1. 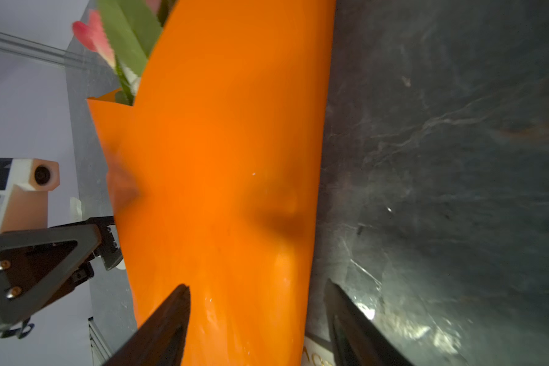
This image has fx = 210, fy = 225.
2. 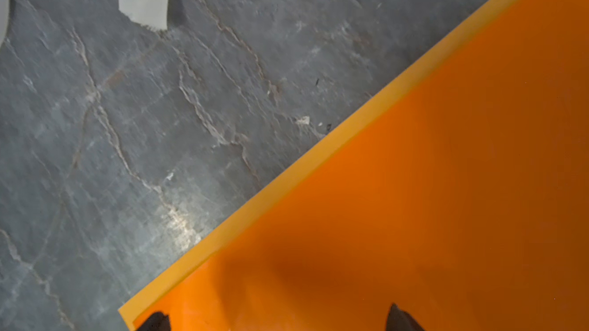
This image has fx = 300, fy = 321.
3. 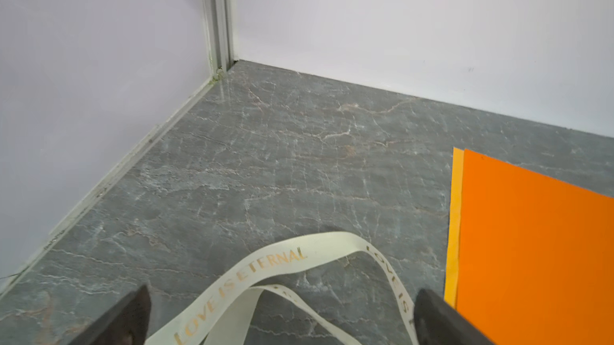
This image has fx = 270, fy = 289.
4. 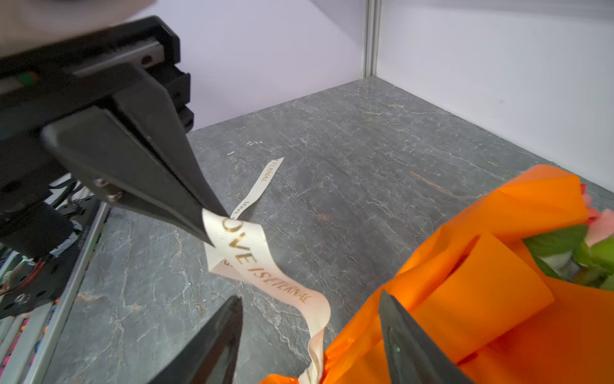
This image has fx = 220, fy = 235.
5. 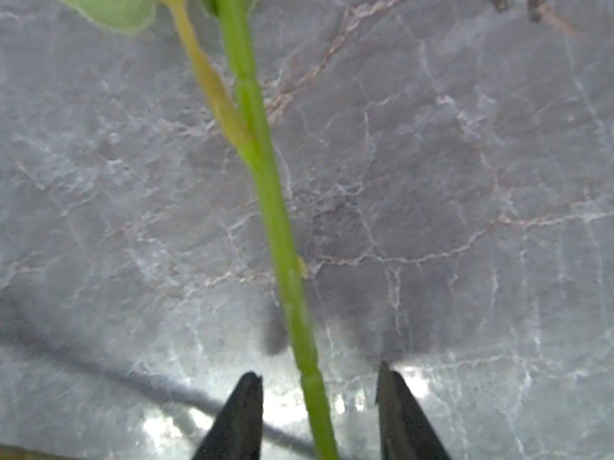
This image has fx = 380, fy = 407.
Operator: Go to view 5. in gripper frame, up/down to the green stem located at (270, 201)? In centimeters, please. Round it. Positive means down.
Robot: -4
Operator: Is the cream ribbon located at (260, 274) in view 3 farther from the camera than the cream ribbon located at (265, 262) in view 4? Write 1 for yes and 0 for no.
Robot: 1
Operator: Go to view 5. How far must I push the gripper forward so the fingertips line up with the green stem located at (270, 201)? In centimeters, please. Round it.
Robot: 2
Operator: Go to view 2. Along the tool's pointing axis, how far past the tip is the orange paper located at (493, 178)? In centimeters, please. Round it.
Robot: 4
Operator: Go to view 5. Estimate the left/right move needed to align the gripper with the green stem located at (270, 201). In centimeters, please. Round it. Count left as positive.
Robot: 1
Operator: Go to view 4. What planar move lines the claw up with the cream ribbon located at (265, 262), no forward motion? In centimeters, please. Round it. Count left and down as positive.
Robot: [2, -1]
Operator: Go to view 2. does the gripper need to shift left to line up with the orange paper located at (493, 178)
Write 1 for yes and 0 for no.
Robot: 0
